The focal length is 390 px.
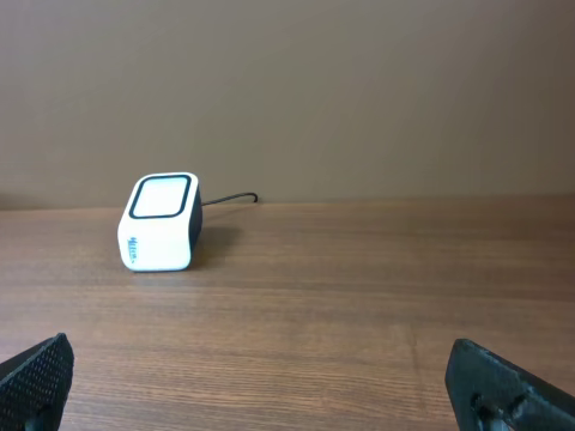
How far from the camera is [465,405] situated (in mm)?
90

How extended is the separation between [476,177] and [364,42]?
0.263 m

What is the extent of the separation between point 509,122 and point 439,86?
11.4cm

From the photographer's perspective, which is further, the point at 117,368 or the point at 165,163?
the point at 165,163

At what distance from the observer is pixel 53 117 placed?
612 millimetres

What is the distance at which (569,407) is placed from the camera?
6.5cm

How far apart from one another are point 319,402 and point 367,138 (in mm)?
401

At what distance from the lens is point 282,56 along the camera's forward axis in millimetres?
547

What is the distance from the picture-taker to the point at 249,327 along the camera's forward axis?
0.377 meters

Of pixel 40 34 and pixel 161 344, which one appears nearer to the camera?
pixel 161 344

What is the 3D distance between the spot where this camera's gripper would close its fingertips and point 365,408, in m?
0.235

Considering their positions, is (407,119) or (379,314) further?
(407,119)

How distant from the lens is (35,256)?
20.77 inches

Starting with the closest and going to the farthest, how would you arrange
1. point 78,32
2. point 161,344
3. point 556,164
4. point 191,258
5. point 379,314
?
point 161,344, point 379,314, point 191,258, point 78,32, point 556,164

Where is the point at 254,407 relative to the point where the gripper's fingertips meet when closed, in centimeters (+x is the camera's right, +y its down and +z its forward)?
(-1.9, 11.3, 20.2)

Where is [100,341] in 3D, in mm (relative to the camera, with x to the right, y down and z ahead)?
(-184, 124, 367)

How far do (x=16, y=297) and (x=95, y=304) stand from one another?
11.1cm

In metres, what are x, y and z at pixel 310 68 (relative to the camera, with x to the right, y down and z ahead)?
(0.032, -0.207, 0.551)

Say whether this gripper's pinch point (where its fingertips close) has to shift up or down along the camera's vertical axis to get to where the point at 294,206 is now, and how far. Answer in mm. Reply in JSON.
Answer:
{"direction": "up", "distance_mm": 49}

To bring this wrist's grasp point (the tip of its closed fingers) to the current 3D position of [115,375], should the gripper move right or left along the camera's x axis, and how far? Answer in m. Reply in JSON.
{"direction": "left", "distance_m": 0.144}

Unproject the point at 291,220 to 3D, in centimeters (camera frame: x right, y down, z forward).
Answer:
(0.5, 0.8, 57.8)

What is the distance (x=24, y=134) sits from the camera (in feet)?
2.066

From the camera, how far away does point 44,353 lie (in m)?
0.080

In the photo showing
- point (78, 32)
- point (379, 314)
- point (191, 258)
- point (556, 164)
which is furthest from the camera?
point (556, 164)

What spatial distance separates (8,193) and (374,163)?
2.154 ft

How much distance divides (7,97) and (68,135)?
113 mm

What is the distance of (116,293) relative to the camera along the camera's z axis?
43.7cm
